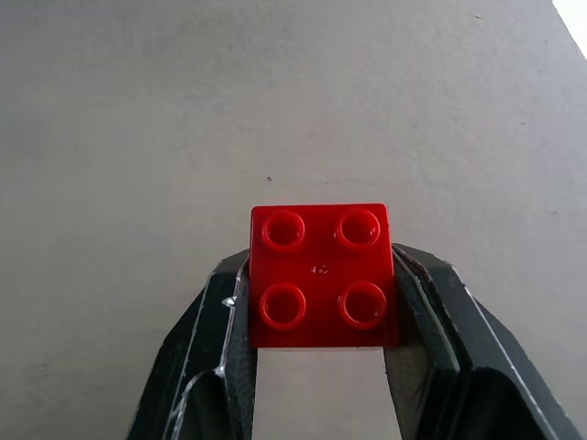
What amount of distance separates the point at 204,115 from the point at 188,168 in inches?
1.26

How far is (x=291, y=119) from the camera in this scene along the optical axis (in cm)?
17.3

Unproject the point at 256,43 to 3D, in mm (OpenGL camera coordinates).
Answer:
(-18, 99, -199)

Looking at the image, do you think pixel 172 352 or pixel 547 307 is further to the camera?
pixel 547 307

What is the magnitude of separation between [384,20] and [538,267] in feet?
0.51

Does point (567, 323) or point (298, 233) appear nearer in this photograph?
point (298, 233)

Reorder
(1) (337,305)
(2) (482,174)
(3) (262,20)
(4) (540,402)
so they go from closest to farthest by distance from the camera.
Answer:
(4) (540,402) < (1) (337,305) < (2) (482,174) < (3) (262,20)

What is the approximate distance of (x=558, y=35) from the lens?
19.5 centimetres

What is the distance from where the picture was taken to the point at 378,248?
3.11 inches

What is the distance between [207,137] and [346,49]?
0.302ft

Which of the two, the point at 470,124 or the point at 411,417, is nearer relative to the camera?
the point at 411,417

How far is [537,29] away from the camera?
198mm

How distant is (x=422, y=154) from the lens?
161 millimetres

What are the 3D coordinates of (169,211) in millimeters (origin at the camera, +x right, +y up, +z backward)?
(-50, 4, -150)

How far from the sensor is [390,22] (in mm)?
204

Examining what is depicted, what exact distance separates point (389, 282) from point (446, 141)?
11.3 cm

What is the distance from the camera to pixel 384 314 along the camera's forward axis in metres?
0.07

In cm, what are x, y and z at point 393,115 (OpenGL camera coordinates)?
(5.0, 5.1, -17.3)

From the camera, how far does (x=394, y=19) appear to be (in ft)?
0.67

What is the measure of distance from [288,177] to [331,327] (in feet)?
0.31

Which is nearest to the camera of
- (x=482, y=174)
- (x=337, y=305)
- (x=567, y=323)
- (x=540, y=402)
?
(x=540, y=402)

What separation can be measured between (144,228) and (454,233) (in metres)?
0.12

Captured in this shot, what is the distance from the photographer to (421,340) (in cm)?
6.1
